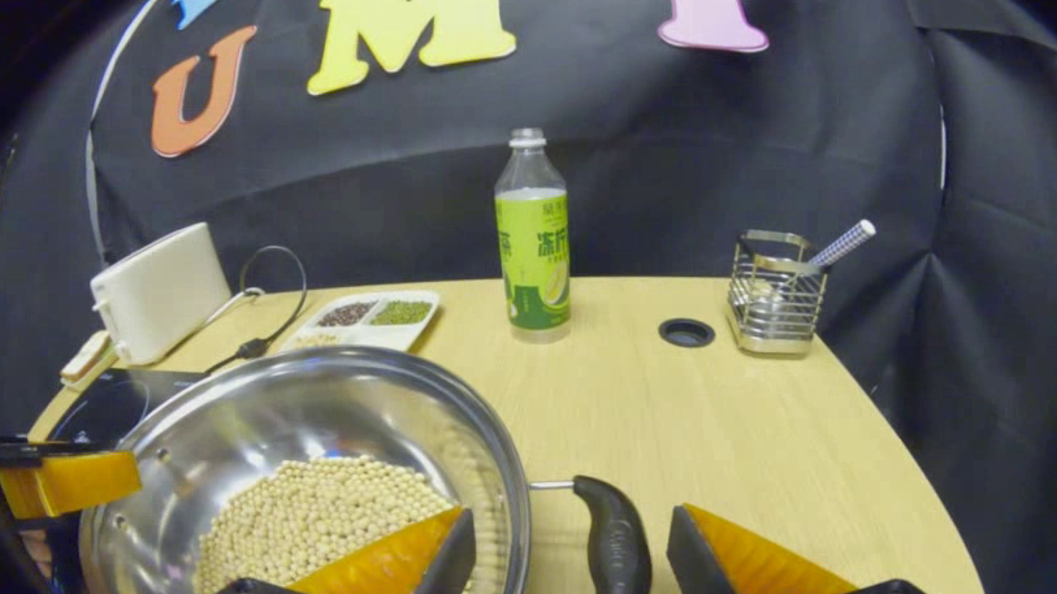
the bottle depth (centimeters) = 32
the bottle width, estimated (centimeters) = 6
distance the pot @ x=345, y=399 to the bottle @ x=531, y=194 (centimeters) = 23
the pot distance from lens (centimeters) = 25
